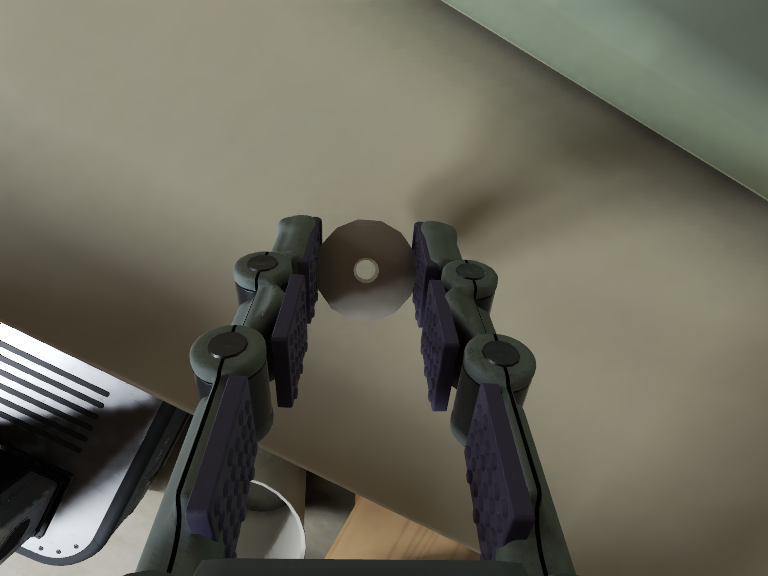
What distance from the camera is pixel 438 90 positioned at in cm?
21.2

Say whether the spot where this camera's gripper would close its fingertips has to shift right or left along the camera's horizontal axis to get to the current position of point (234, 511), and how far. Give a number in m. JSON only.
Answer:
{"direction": "left", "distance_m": 0.020}

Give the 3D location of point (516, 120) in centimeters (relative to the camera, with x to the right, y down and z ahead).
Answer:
(6.1, -7.7, 21.5)

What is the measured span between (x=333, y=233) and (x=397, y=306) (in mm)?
30

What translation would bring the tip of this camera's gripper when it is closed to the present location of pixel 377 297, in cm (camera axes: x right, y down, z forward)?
(0.3, 0.6, 0.6)

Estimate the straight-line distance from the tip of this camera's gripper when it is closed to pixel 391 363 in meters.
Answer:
0.10

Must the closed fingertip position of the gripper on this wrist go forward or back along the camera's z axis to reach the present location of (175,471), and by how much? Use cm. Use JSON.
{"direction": "back", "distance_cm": 6.1}

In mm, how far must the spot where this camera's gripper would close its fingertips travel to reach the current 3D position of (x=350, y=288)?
8

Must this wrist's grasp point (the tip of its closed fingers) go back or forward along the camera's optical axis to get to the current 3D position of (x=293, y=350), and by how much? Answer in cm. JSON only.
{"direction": "back", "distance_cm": 3.6}

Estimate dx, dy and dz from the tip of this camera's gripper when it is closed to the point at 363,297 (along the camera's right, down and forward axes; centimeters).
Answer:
(-0.1, 0.6, 0.5)

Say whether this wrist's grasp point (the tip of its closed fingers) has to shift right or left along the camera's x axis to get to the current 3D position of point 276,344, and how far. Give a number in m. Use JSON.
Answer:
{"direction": "left", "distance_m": 0.018}

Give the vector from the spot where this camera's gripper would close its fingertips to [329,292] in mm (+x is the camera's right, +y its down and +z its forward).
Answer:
(-12, 4, 5)

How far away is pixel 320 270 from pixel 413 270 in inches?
1.14

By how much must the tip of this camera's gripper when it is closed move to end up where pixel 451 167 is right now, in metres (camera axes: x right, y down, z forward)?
(0.037, -0.053, 0.077)

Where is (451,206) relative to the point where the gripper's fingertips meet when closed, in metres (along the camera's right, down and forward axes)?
(0.037, -0.036, 0.079)

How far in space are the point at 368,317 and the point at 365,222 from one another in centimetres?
3.0

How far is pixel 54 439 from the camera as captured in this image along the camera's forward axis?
0.77 m

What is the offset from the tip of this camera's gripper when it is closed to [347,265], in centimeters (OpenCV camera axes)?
(-0.6, -0.4, 0.5)

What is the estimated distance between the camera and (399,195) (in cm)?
21.8

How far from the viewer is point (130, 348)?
8.77 inches
